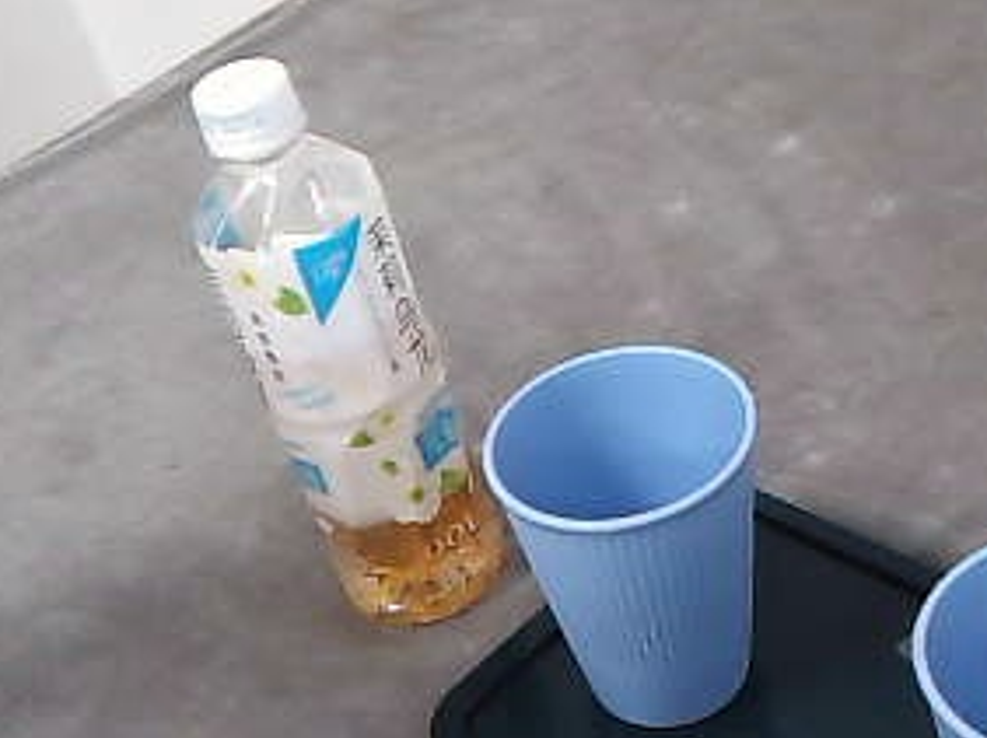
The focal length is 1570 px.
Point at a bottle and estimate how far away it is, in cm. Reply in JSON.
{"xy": [299, 243], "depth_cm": 47.3}
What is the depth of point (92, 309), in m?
0.793
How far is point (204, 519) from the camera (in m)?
0.654
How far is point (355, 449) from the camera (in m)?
0.523
